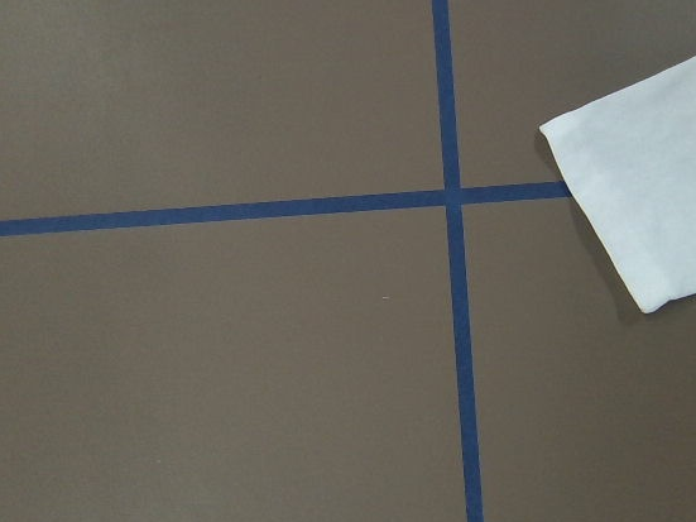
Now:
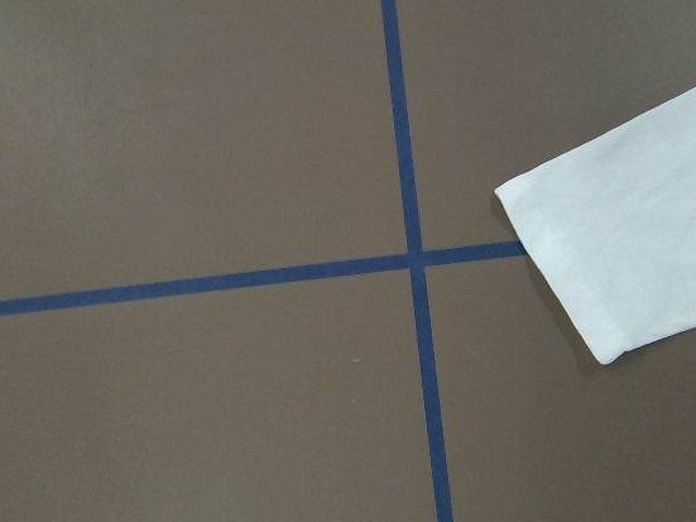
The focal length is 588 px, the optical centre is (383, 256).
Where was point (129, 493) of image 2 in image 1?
[143, 427]
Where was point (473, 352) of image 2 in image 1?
[508, 295]
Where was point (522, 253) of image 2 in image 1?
[565, 194]
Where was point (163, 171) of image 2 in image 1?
[189, 92]
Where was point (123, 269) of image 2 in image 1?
[143, 194]
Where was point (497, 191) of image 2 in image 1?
[542, 129]
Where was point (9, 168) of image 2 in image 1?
[25, 83]
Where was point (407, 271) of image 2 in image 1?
[443, 207]
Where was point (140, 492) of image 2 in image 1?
[155, 426]
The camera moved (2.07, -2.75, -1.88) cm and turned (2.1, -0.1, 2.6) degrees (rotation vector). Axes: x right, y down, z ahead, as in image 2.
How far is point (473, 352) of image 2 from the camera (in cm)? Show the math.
Match in image 1: (508, 295)
Lens distortion: small
Corrected for the turn = (508, 295) rotated by (-2.1, 0.1, -2.6) degrees = (512, 311)
Parallax in y = 311 - 352 = -41 px
Pixels from centre = 311 - 256 = 55 px
Depth = (focal length * move down - pixels from centre * move ahead) / parallax = (588 * (-2.75) - 55 * (-1.88)) / (-41) = (-1617 - (-103.4)) / (-41) = -1513.6 / (-41) = 36.9 cm
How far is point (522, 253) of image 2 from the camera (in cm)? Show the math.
Match in image 1: (565, 194)
Lens distortion: small
Corrected for the turn = (565, 194) rotated by (-2.1, 0.1, -2.6) degrees = (563, 208)
Parallax in y = 208 - 253 = -45 px
Pixels from centre = 208 - 256 = -48 px
Depth = (focal length * move down - pixels from centre * move ahead) / parallax = (588 * (-2.75) - (-48) * (-1.88)) / (-45) = (-1617 - 90.24) / (-45) = -1707.24 / (-45) = 37.9 cm
